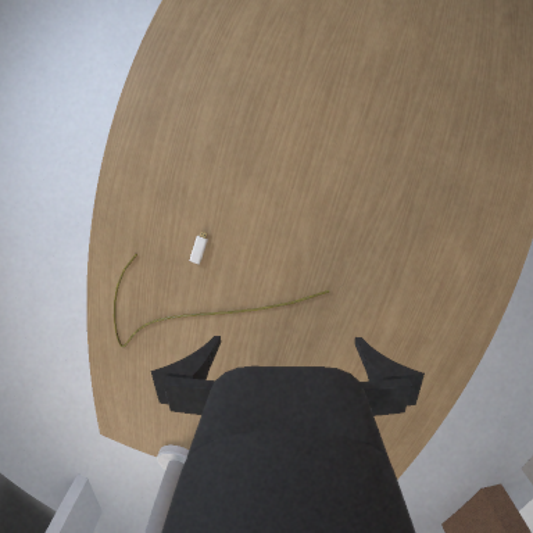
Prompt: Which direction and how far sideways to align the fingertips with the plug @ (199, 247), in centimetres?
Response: 11.0 centimetres to the left

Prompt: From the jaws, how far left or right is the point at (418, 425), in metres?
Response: 0.234 metres to the right

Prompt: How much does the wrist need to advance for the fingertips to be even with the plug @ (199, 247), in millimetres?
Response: ~195 millimetres

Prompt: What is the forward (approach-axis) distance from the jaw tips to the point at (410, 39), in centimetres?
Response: ~19.9 centimetres

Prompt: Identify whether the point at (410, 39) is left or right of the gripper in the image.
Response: right

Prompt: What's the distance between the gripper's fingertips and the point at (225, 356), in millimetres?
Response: ~263 millimetres

